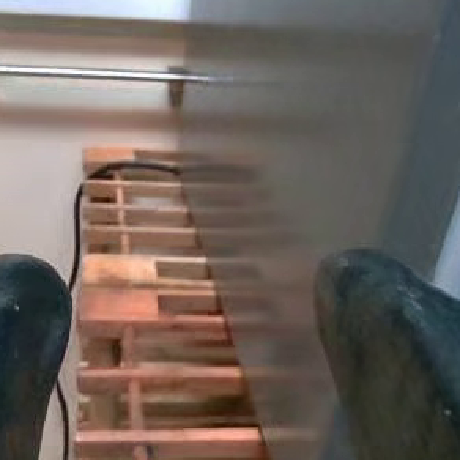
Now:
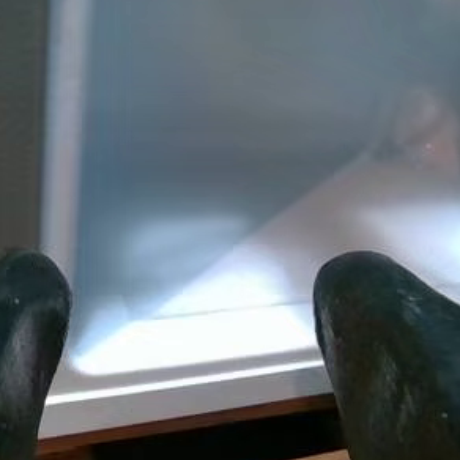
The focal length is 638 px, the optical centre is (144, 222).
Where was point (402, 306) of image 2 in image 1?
on the gripper
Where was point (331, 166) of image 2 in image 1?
out of view
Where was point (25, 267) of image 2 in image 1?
on the gripper
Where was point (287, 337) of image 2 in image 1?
out of view
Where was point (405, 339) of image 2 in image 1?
on the gripper
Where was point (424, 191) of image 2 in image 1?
out of view
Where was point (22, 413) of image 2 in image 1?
on the gripper
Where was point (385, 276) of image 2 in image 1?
on the gripper
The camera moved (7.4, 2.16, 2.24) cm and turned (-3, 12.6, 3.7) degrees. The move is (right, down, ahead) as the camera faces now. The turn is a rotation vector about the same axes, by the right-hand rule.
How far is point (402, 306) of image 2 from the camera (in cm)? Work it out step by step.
Same point in image 1: it moves with the camera, so can't triangulate
Estimated depth: about 8.0 cm
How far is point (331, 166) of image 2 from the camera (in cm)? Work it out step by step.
Same point in image 1: out of view, so can't triangulate
Estimated depth: about 46.4 cm
